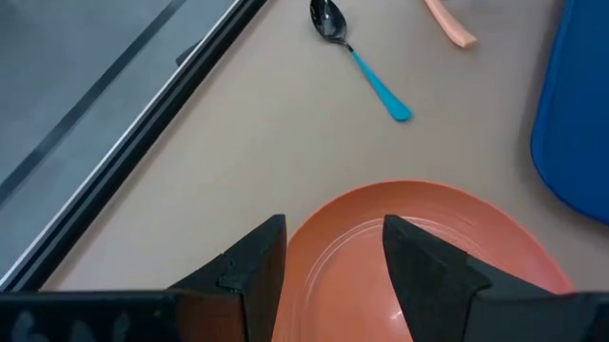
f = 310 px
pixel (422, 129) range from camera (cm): 34.6
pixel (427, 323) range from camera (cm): 7.5
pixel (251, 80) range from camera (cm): 39.4
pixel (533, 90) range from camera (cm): 35.4
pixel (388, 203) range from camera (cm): 29.1
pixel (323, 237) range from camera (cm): 28.5
